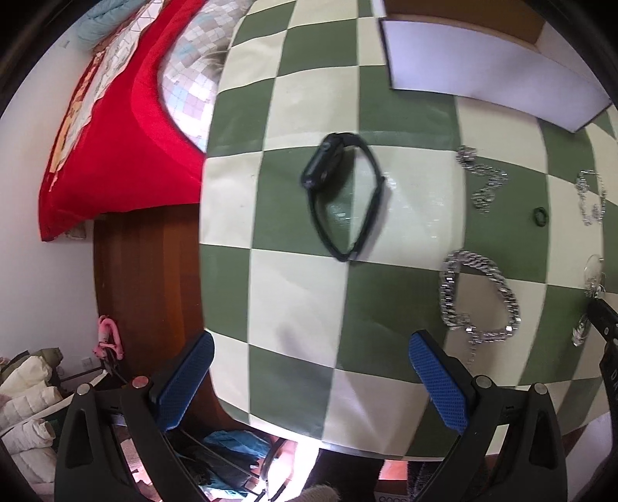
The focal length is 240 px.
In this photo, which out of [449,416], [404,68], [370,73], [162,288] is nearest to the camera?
[449,416]

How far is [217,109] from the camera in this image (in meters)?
0.190

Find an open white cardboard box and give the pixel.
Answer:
[483,66]

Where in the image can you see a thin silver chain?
(498, 178)

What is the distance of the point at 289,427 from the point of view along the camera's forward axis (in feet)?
0.585

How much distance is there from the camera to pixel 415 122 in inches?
5.20

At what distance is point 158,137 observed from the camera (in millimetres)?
241

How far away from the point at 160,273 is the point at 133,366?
0.815 meters

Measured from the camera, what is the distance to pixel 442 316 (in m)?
0.134

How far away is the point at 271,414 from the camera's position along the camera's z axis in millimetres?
185

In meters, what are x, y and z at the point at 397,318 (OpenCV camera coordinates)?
(0.057, 0.037, 0.145)

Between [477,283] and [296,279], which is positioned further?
[296,279]

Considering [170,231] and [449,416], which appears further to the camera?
[170,231]

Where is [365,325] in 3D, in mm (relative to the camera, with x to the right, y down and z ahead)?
(37, 43, 153)

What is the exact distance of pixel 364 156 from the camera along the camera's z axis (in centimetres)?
14.7

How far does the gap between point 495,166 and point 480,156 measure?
1.3 cm

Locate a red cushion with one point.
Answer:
(116, 147)

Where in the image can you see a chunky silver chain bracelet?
(479, 295)

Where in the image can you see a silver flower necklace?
(591, 197)

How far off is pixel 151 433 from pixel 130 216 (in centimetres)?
135.1

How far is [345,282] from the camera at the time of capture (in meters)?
0.156

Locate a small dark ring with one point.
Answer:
(540, 217)

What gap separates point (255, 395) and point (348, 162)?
8.26 inches
